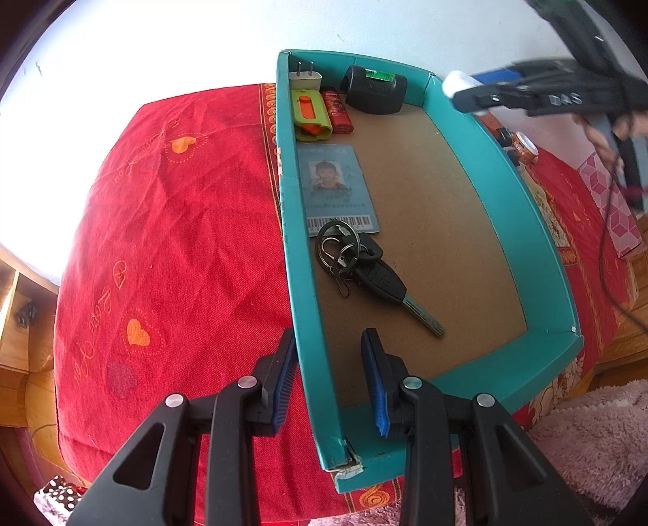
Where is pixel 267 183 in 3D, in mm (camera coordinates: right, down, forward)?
(-47, -69, 189)

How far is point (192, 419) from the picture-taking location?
2.37 inches

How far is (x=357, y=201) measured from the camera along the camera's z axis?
0.587 feet

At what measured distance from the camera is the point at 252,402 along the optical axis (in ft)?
0.23

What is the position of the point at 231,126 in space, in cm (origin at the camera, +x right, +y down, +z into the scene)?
(-9.8, -15.0, 21.7)

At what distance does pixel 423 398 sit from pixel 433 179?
207 mm

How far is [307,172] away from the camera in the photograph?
0.592ft

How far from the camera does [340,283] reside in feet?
0.50

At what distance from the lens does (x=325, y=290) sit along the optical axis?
0.486 ft

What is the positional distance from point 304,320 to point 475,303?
144 mm

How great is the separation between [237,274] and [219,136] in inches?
6.14

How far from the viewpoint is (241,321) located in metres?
0.14

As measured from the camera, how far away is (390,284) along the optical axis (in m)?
0.15

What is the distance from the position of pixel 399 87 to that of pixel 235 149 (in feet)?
0.64

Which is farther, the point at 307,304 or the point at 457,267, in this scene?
the point at 457,267

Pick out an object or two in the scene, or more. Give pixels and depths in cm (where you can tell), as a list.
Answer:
- white plug [303,77]: 20.8 cm
- pink fluffy rug [587,437]
- ID card [334,187]: 18.0 cm
- red lighter [337,111]
- black level [375,89]: 21.6 cm
- small orange-labelled jar [524,148]

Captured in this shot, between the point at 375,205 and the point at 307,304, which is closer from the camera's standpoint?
the point at 307,304

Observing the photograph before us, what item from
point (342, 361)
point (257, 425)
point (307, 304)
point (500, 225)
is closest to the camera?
point (257, 425)
